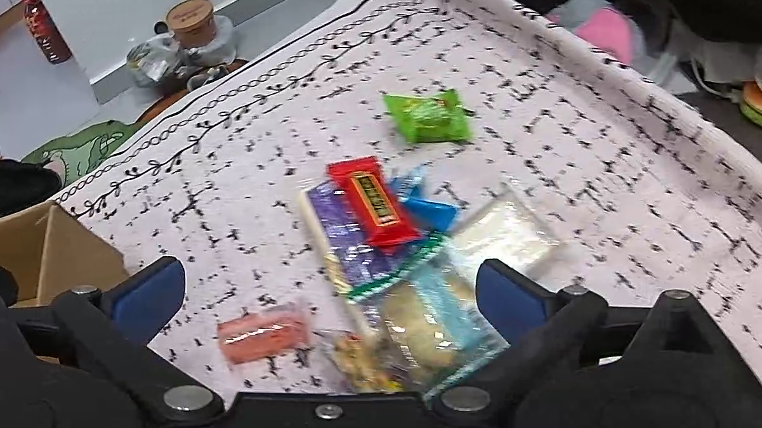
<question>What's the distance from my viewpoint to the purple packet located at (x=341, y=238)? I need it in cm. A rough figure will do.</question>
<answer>~28 cm</answer>
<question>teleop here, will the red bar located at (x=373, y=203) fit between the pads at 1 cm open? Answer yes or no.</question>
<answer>No</answer>
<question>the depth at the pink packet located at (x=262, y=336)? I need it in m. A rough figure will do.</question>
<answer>~0.26 m</answer>
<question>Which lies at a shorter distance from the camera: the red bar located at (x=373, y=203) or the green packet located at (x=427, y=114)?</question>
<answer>The red bar</answer>
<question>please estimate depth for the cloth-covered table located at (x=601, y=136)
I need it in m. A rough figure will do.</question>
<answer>~0.30 m</answer>
